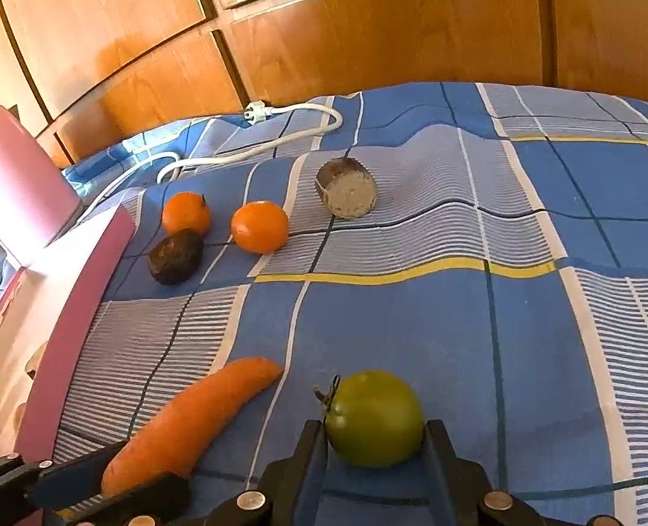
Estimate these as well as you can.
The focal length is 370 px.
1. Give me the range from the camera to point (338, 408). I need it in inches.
4.2
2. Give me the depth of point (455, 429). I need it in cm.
11.3
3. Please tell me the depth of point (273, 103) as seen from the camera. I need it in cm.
45.9
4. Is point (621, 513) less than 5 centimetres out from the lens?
Nope
